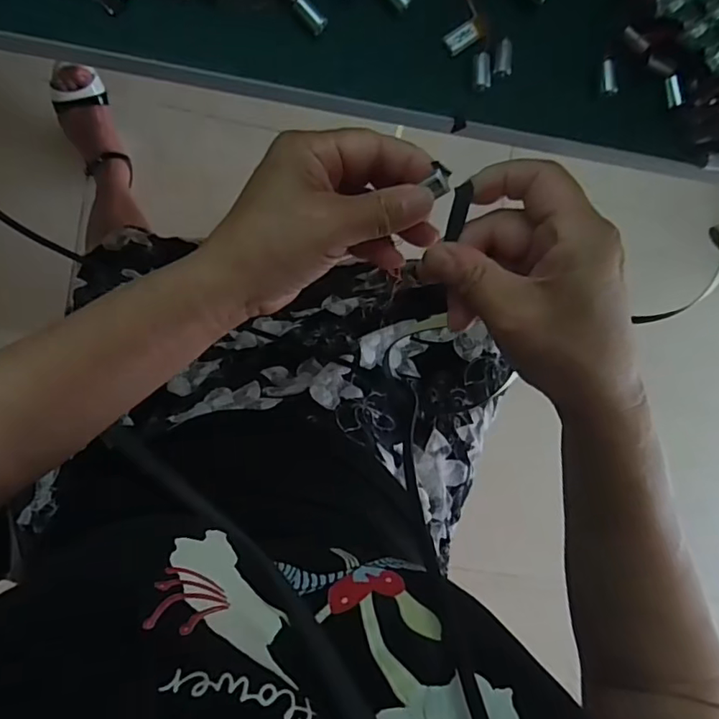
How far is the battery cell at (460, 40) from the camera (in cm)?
33.0
